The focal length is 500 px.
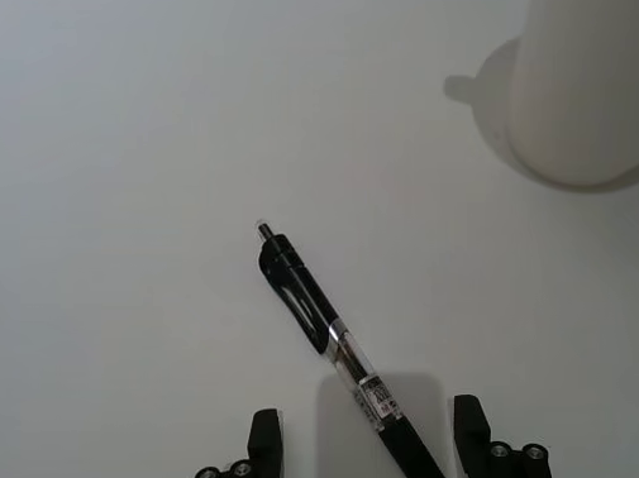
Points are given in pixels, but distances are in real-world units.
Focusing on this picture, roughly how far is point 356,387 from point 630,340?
0.358 ft

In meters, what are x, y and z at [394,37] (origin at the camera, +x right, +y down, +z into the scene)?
(0.037, -0.098, 0.244)

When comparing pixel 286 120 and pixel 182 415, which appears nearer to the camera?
pixel 182 415

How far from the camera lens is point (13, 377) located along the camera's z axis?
7.45 inches

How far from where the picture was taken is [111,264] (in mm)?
205

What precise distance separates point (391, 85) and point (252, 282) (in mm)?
112

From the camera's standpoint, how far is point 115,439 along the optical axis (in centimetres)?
18.0

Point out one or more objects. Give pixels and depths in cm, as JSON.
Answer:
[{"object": "table", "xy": [91, 152], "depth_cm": 22.9}, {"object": "black pen", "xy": [346, 352], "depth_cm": 18.4}]

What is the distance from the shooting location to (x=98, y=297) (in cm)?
20.0

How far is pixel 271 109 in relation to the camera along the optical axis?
0.756ft

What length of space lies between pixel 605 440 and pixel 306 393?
0.368 feet

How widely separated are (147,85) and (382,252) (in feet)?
0.46

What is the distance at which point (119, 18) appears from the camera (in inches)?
10.35

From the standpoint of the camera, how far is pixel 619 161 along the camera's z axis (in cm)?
18.6

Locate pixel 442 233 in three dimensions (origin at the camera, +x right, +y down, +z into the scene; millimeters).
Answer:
(51, -2, 204)

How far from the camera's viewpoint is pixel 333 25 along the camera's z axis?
24.9 centimetres

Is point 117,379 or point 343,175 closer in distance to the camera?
point 117,379

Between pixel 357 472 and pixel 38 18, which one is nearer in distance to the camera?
pixel 357 472
